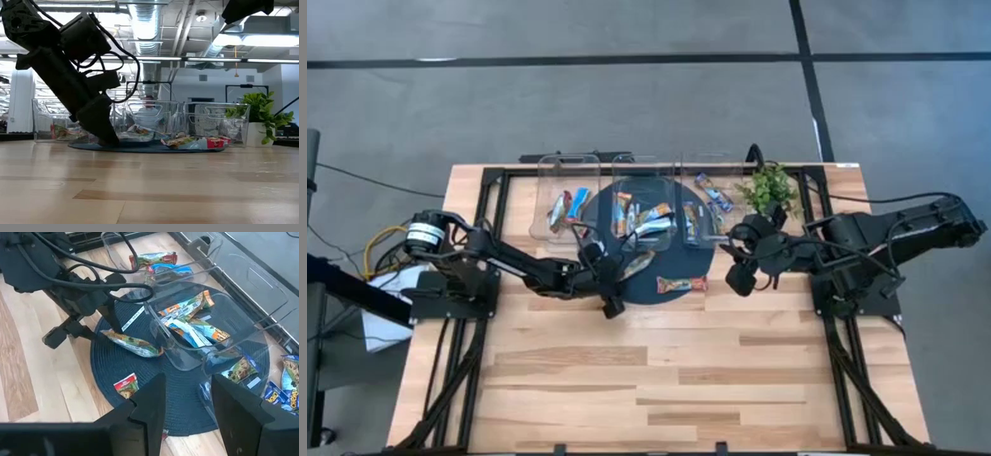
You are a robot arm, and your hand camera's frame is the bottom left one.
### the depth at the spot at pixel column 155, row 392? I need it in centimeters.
8.1 cm

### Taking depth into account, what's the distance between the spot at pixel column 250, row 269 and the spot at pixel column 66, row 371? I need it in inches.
17.3 in

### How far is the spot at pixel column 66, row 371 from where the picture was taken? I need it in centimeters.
41.2 cm

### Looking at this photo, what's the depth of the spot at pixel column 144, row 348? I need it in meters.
0.406 m

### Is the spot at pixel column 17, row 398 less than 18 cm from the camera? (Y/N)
N

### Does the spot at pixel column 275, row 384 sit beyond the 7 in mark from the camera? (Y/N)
Y

